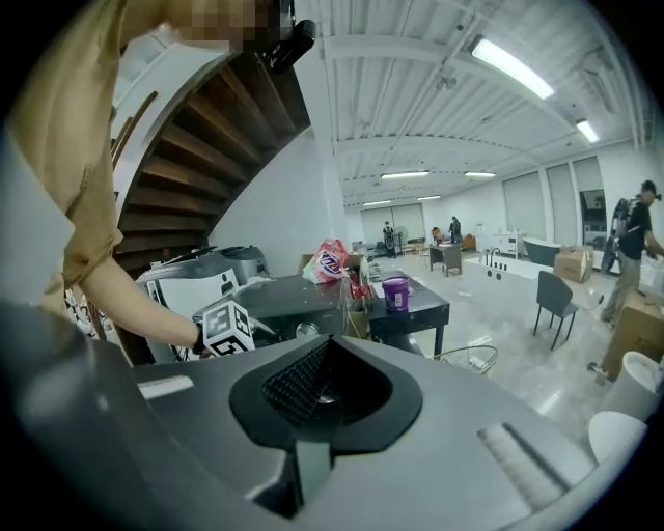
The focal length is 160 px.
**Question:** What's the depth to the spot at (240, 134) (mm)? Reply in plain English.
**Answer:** 1118 millimeters, roughly.

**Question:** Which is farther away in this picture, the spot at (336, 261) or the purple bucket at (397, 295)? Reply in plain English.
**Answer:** That would be the purple bucket at (397, 295).

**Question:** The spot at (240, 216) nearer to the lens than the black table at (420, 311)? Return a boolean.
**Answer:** False

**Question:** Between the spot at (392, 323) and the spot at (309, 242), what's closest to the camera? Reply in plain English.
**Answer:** The spot at (392, 323) is closer.

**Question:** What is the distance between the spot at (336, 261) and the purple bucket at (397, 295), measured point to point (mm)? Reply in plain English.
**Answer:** I'd say 434 millimeters.

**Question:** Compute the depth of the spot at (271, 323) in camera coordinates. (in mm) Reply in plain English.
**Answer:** 433 millimeters from the camera.

